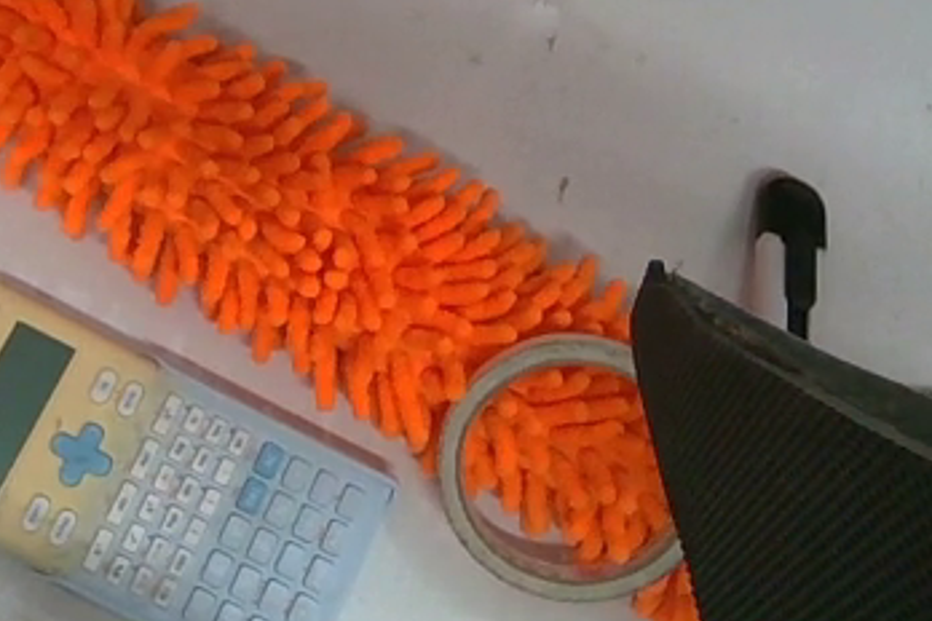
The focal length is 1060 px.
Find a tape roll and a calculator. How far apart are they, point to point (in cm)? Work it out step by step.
Tape roll: pixel (539, 568), depth ≈ 36.2 cm
Calculator: pixel (170, 501), depth ≈ 35.3 cm
Offset in the image plane ≈ 12.9 cm
Depth offset = 36.2 - 35.3 = 0.9 cm
Total distance = √(offset in the image plane² + depth offset²) = √(12.9² + 0.9²) = 12.9 cm
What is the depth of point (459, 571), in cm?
37.6
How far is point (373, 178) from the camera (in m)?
0.37
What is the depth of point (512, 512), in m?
0.37
